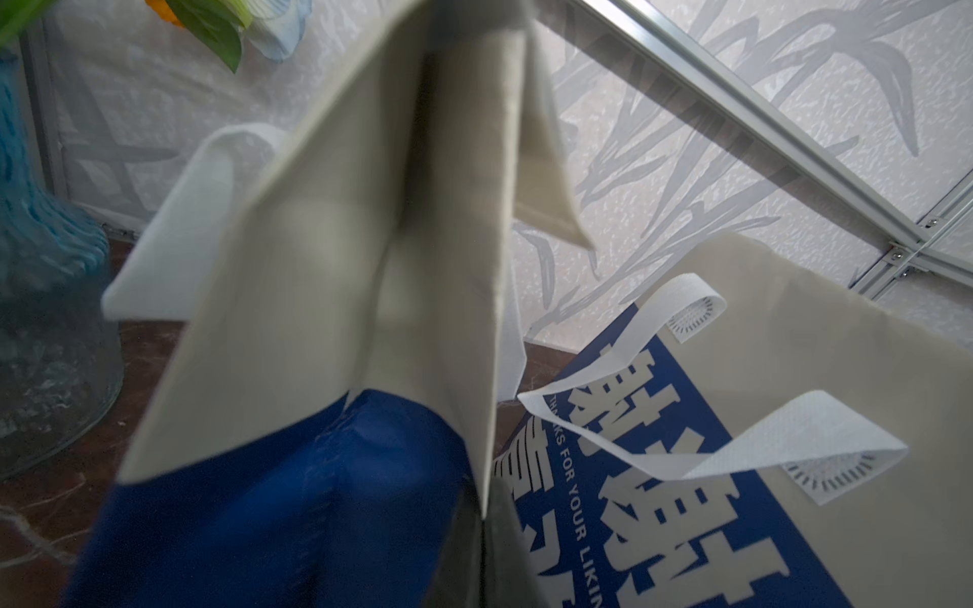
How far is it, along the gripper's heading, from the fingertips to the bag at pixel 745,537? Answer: 1.6 centimeters forward.
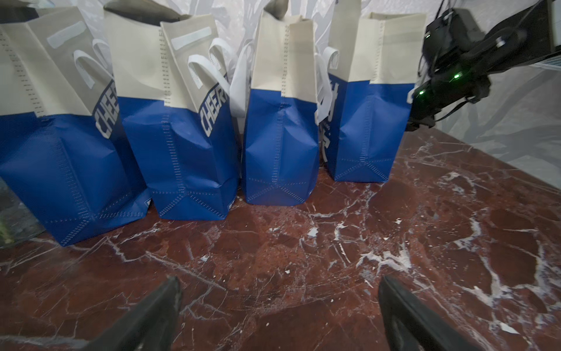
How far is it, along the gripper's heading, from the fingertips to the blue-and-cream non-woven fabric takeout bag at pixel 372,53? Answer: 29.1 centimeters forward.
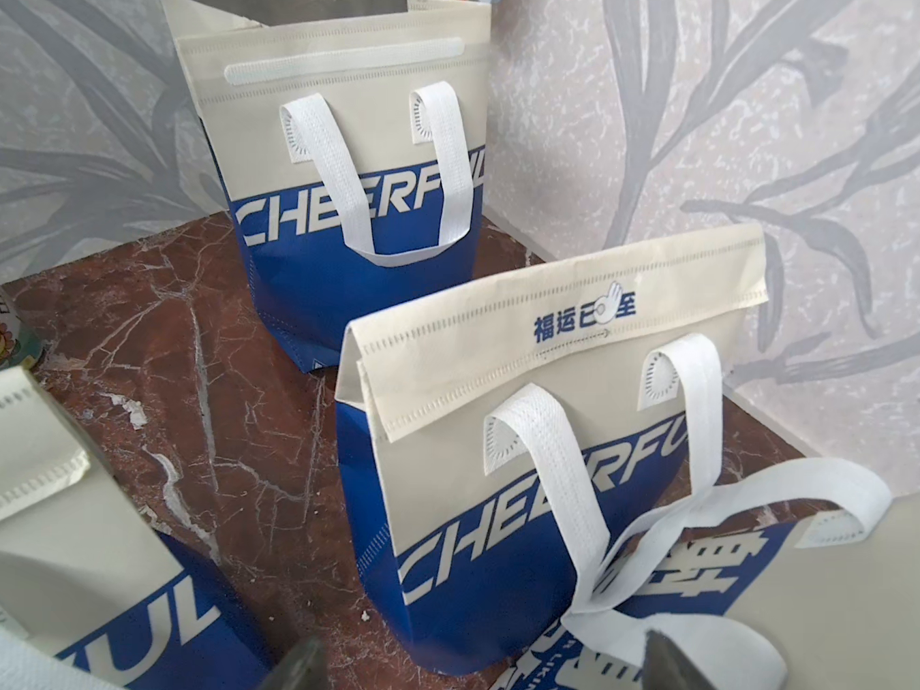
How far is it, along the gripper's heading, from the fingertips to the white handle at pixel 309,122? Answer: 26.3 centimeters forward.
